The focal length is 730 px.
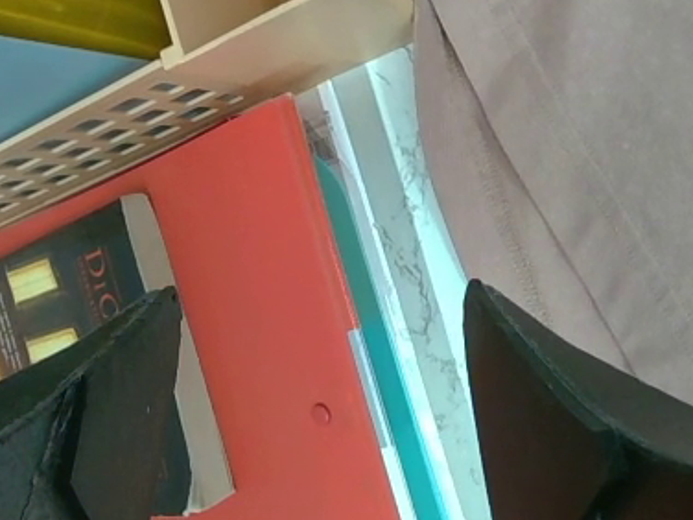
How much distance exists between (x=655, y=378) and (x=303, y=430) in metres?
0.128

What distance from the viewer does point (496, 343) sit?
12.2 cm

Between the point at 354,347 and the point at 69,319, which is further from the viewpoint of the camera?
the point at 69,319

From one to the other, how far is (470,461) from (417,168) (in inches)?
4.68

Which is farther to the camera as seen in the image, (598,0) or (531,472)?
(598,0)

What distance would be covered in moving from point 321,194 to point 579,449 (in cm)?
18.7

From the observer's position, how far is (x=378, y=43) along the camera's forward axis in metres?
0.268

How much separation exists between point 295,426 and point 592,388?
0.194 meters

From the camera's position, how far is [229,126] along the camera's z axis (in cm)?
27.0

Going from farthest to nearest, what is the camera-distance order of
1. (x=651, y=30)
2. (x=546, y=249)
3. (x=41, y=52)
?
(x=546, y=249), (x=651, y=30), (x=41, y=52)

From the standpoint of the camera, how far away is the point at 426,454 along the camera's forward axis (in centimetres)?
26.6

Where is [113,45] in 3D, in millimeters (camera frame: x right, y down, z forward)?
(-74, -68, 222)

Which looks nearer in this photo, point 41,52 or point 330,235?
point 41,52

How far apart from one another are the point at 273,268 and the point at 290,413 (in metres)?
0.055

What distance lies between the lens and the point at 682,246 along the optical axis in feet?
0.832

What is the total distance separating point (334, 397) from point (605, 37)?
0.525ft

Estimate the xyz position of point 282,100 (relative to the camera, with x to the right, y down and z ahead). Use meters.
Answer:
(-0.023, -0.057, 0.253)

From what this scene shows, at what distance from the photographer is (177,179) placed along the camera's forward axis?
0.952ft

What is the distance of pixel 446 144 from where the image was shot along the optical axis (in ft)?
0.909

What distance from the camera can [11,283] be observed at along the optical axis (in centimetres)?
33.9

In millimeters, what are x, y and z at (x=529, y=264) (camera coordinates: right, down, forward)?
(69, 1, 275)

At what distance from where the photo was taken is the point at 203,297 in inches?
11.50

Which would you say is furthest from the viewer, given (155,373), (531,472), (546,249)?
(546,249)
